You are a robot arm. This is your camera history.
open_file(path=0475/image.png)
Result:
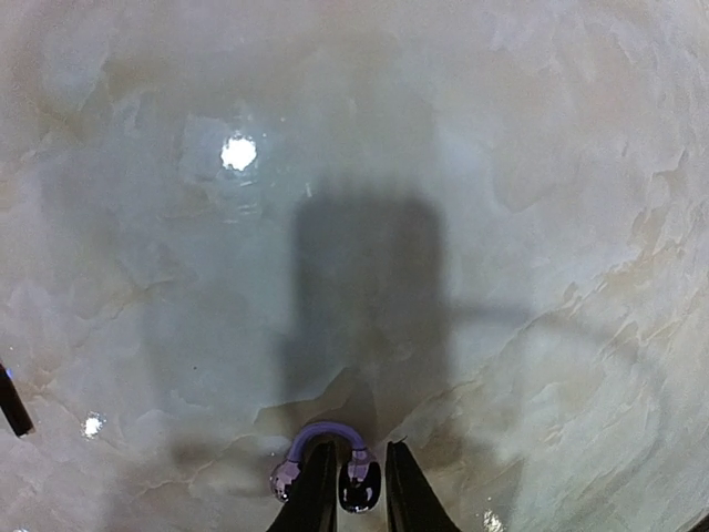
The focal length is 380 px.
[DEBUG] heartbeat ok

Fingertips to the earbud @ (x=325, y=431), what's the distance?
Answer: 0.5 inches
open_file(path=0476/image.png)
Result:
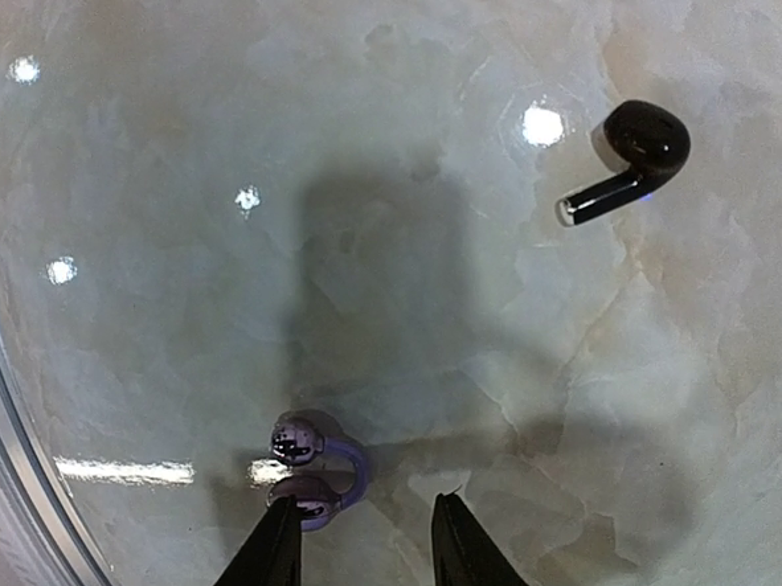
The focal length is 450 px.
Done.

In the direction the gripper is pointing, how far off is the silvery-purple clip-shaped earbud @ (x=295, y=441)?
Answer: 0.6 inches
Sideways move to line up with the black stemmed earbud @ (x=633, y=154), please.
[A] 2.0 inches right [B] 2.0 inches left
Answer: [A]
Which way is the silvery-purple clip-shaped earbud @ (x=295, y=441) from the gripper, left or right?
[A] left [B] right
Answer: [A]
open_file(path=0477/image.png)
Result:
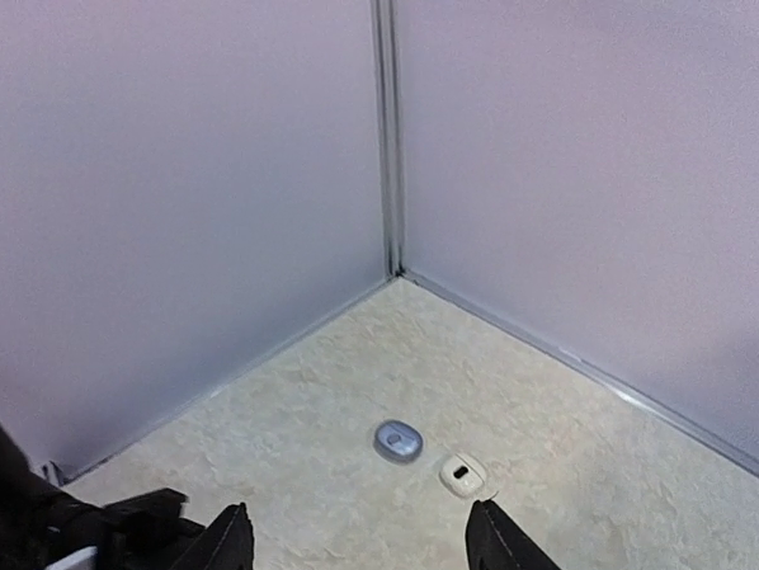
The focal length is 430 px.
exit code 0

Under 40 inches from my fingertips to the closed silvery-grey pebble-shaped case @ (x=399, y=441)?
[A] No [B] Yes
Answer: [B]
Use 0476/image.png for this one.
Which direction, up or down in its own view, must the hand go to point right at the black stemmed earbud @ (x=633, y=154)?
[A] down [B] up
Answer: [B]
